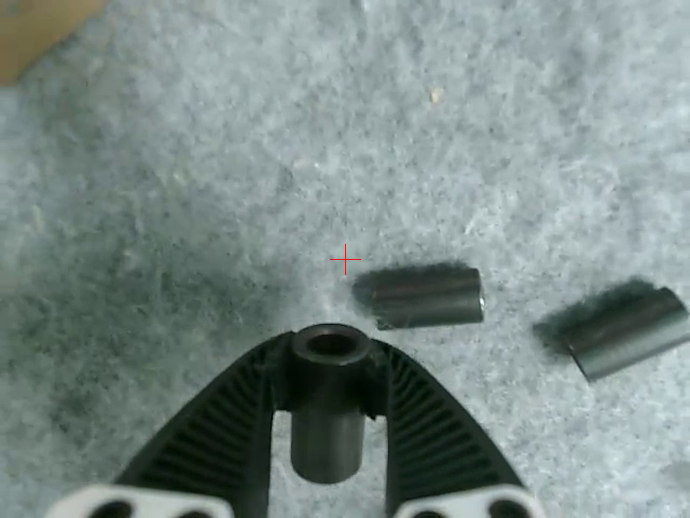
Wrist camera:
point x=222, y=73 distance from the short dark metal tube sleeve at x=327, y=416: 11 centimeters
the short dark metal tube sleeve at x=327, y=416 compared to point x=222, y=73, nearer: the short dark metal tube sleeve at x=327, y=416
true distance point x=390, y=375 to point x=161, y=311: 10 centimeters
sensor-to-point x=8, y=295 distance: 19 centimeters
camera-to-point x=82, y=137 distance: 17 centimeters
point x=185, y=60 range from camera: 16 centimeters
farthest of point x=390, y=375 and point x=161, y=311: point x=161, y=311
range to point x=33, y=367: 19 centimeters
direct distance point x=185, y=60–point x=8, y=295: 11 centimeters
